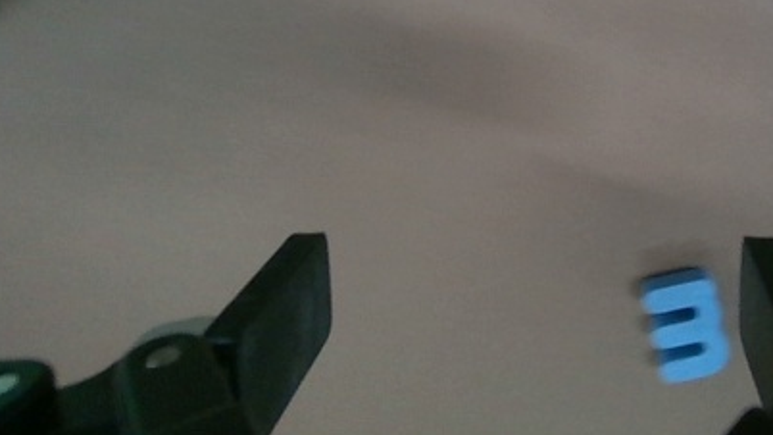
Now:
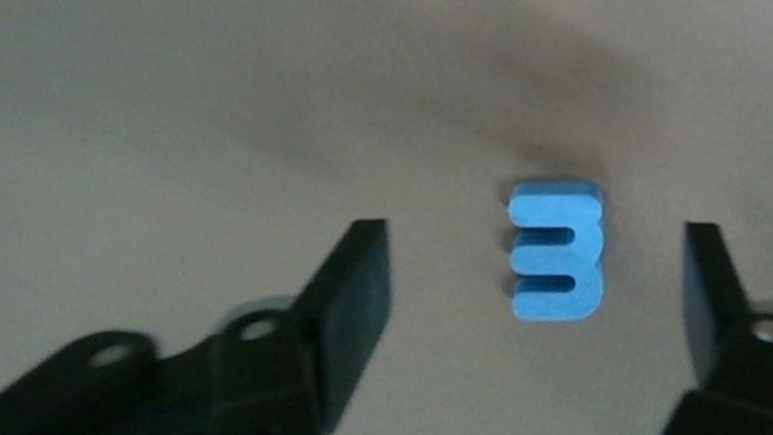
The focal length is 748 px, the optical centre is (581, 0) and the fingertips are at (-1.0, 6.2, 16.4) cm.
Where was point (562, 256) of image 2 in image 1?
[691, 329]
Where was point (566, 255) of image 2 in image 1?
[694, 326]
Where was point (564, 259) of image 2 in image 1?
[693, 330]
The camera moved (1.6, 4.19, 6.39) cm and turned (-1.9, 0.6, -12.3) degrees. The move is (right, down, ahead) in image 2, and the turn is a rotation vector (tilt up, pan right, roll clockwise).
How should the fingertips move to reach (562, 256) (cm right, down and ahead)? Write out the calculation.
In image 1: (691, 329)
Lens distortion: small
Without the rotation = (691, 329) rotated by (1.9, -0.6, 12.3) degrees = (613, 314)
Disparity in y = 314 - 256 = 58 px
Pixels from centre = 314 - 0 = 314 px
Depth = (focal length · move down - pixels from centre · move ahead) / disparity = (748 · 4.19 - 314 · 6.39) / 58 = (3134.12 - 2006.46) / 58 = 1127.66 / 58 = 19.4 cm
Right of the camera = (x - centre x) · depth / focal length = (562 - 581) · 19.4 / 748 = -0.5 cm
Down from the camera = (y - centre y) · depth / focal length = (256 - 0) · 19.4 / 748 = 6.6 cm
From the fingertips = (right, down, depth) - fingertips = (-0.5, 6.6, 19.4) - (-1.0, 6.2, 16.4) = (0.5, 0.4, 3.0) cm
Between the fingers? no
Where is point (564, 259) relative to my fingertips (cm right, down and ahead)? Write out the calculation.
In image 1: (693, 330)
Lens distortion: small
Without the rotation = (693, 330) rotated by (1.9, -0.6, 12.3) degrees = (614, 316)
Disparity in y = 316 - 259 = 57 px
Pixels from centre = 316 - 0 = 316 px
Depth = (focal length · move down - pixels from centre · move ahead) / disparity = (748 · 4.19 - 316 · 6.39) / 57 = (3134.12 - 2019.24) / 57 = 1114.88 / 57 = 19.6 cm
Right of the camera = (x - centre x) · depth / focal length = (564 - 581) · 19.6 / 748 = -0.4 cm
Down from the camera = (y - centre y) · depth / focal length = (259 - 0) · 19.6 / 748 = 6.8 cm
From the fingertips = (right, down, depth) - fingertips = (-0.4, 6.8, 19.6) - (-1.0, 6.2, 16.4) = (0.6, 0.6, 3.2) cm
Between the fingers? no
